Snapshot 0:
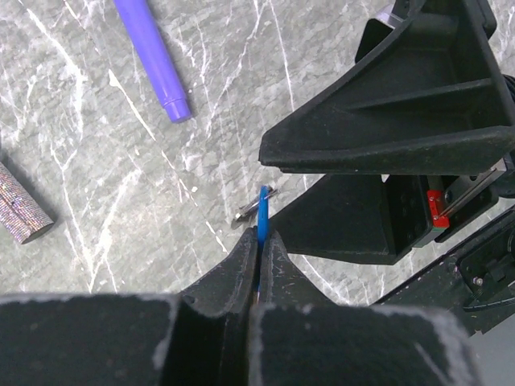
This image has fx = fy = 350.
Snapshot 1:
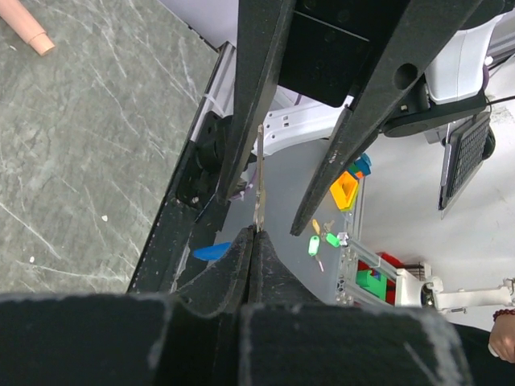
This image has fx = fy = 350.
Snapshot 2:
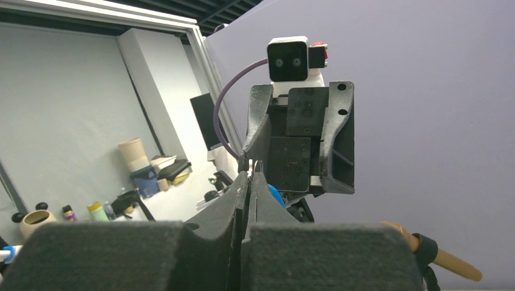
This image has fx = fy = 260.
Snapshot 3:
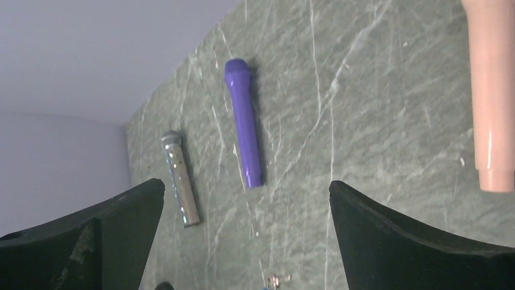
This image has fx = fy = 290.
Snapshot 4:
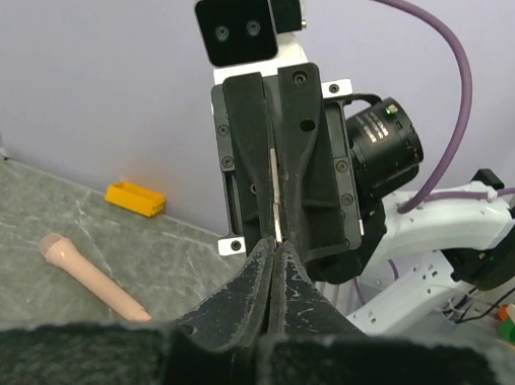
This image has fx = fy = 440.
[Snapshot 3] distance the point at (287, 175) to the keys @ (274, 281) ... 7.1 in.
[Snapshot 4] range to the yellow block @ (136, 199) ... 35.4 in.
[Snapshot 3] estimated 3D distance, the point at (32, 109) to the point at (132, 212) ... 35.8 in.
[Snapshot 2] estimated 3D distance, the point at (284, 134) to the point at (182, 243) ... 8.8 in.
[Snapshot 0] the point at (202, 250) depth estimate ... 17.4 in.
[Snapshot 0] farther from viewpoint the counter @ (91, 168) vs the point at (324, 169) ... The counter @ (91, 168).
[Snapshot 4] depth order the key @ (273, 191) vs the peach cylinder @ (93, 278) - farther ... The peach cylinder.
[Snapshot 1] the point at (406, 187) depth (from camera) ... 58.3 in.
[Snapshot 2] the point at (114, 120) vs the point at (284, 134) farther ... The point at (114, 120).
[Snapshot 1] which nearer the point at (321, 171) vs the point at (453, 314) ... The point at (321, 171).
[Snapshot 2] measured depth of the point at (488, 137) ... 23.4 in.
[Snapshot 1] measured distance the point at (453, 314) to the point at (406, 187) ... 23.7 in.
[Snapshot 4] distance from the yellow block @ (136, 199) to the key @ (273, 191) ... 30.0 in.
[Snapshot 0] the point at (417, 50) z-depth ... 5.4 in.
